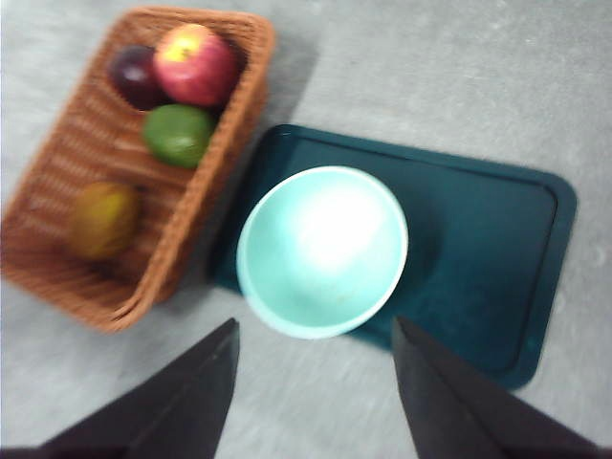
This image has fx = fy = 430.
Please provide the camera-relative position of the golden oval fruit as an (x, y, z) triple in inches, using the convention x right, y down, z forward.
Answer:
(-7.0, -0.3, 14.4)
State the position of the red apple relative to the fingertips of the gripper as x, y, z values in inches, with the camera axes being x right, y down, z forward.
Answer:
(-3.9, -6.7, 9.5)
